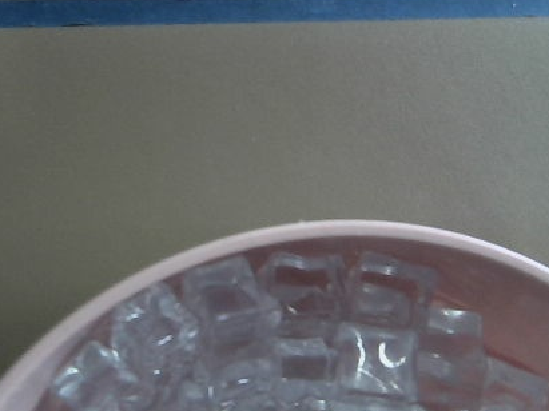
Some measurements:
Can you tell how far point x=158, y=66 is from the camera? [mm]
225 millimeters
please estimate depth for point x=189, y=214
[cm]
23.2 centimeters
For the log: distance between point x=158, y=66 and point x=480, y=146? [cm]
12.7 centimeters
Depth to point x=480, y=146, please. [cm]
24.5 centimeters
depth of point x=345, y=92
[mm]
236 millimeters
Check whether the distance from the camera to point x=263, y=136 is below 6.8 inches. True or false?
False
